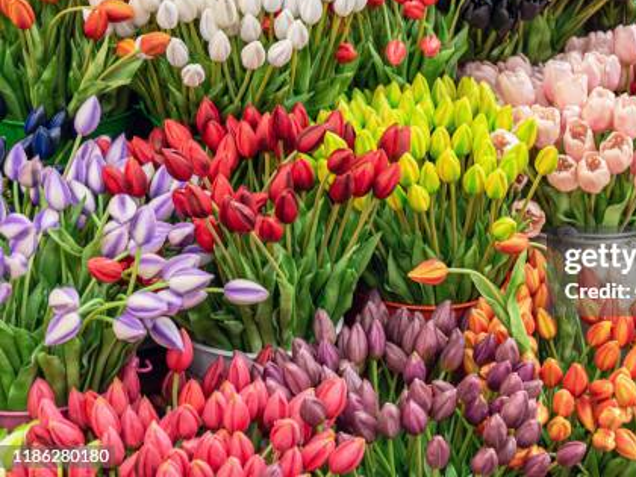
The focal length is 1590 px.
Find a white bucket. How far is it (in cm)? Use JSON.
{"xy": [211, 358], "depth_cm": 182.0}
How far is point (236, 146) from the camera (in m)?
1.75
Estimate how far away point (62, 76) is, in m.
1.89
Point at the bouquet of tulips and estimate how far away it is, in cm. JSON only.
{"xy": [623, 115], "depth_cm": 201.1}
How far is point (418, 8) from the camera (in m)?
2.01
